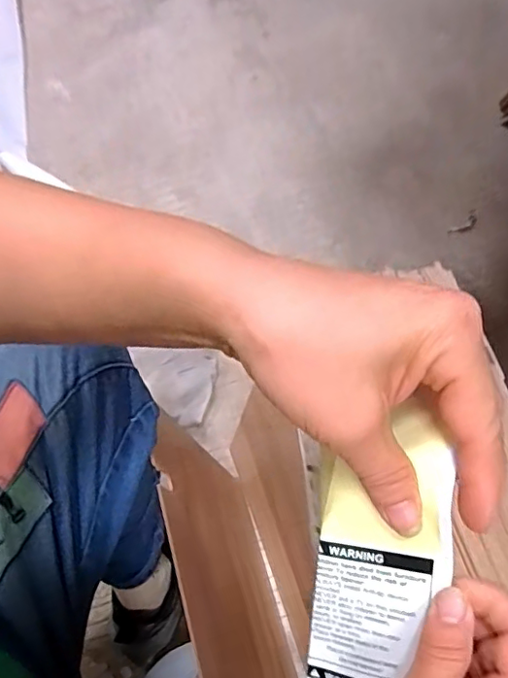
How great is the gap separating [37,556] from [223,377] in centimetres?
58.6

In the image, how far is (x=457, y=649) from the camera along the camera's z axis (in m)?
0.200

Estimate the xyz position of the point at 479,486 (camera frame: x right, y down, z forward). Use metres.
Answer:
(0.083, 0.057, 0.200)

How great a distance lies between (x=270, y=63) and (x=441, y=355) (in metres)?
1.367

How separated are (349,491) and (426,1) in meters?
1.522

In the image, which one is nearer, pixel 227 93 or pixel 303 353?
pixel 303 353

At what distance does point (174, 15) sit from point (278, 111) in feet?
1.177

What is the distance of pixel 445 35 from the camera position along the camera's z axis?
144.8 centimetres

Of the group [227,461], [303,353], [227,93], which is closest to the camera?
[303,353]

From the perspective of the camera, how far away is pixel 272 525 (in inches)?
31.90

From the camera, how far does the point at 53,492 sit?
43.4 centimetres

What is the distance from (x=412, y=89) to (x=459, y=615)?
1.271m

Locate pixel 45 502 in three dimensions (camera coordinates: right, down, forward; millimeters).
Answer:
(-167, 136, 429)

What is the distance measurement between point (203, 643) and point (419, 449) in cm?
38.8

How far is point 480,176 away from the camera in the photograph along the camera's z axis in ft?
3.988

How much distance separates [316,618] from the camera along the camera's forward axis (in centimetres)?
24.8

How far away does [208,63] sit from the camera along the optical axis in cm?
145.4

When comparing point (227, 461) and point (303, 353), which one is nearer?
point (303, 353)

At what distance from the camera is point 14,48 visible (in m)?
1.528

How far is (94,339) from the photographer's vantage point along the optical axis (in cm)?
28.0

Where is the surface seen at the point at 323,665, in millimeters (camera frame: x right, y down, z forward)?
(36, 165, 245)

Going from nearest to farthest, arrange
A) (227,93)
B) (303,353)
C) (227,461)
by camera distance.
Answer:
(303,353)
(227,461)
(227,93)
